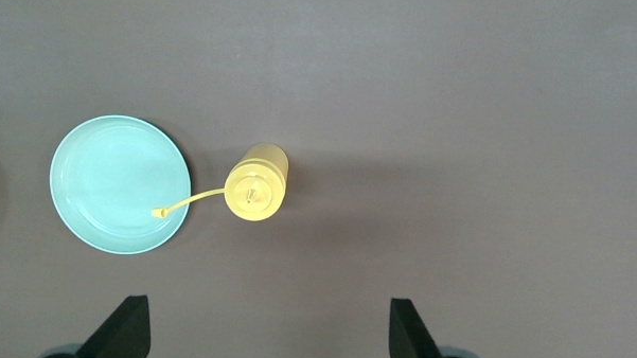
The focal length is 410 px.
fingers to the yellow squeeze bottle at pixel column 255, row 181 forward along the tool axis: 25.3 cm.
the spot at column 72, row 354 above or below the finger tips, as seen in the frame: Below.
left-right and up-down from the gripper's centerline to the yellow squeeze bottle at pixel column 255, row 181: Left: 3.2 cm / up: 0.8 cm.
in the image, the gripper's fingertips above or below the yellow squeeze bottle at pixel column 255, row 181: Below.
